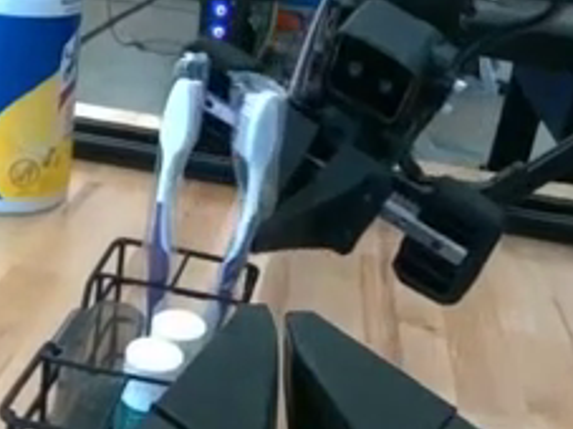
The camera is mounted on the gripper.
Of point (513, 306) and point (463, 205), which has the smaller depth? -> Point (463, 205)
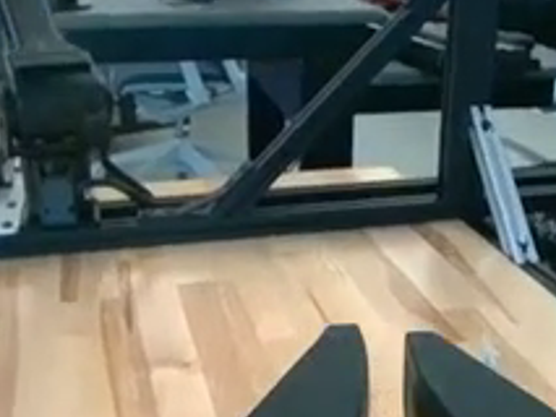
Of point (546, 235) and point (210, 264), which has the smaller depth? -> Point (210, 264)
